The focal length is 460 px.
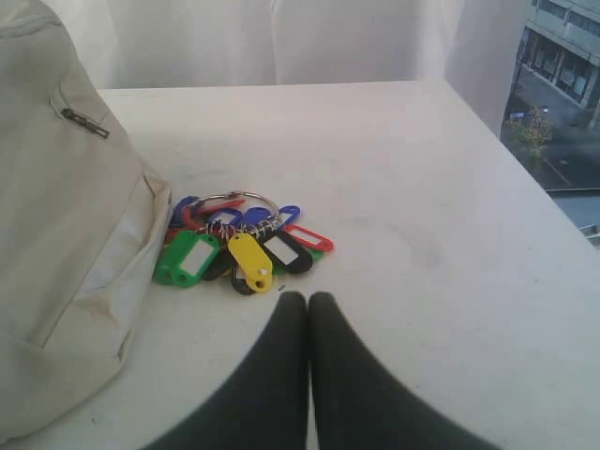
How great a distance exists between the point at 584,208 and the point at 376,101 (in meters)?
1.607

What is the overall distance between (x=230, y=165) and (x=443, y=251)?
0.254 m

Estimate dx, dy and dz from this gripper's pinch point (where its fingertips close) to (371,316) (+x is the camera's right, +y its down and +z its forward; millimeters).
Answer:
(51, 48, 218)

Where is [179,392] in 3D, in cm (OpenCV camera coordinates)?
(-7.5, 11.7, 28.9)

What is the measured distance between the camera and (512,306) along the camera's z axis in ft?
1.133

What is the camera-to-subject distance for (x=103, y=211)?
361mm

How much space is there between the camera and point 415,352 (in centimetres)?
31.1

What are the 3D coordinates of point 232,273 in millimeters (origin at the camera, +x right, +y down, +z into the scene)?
(-54, 55, 370)

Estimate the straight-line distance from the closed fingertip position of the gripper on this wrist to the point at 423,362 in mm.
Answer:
213

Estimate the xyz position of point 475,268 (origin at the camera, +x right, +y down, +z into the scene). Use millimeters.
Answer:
(144, 52, 380)

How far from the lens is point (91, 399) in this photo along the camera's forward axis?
0.940 feet

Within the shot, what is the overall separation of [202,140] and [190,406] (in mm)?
361

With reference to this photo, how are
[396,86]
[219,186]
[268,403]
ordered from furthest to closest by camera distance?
1. [396,86]
2. [219,186]
3. [268,403]

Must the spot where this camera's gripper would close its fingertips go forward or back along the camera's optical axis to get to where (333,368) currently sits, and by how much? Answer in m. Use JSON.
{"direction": "back", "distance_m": 0.039}

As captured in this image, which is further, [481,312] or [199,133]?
[199,133]

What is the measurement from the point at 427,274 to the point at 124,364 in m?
0.234

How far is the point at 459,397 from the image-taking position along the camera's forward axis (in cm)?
28.4

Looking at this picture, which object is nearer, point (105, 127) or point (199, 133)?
point (105, 127)

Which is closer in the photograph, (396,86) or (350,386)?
(350,386)

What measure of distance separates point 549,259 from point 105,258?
35.4cm

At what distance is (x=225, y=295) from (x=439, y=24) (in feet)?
1.997

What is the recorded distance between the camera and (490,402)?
0.281 metres

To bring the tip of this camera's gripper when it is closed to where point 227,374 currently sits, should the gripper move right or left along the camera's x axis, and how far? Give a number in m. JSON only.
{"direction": "left", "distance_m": 0.048}

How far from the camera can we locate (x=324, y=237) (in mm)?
414

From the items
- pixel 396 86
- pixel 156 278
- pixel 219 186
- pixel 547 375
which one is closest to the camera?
pixel 547 375

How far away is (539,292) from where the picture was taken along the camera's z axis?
35.7cm

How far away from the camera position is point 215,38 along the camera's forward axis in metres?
0.728
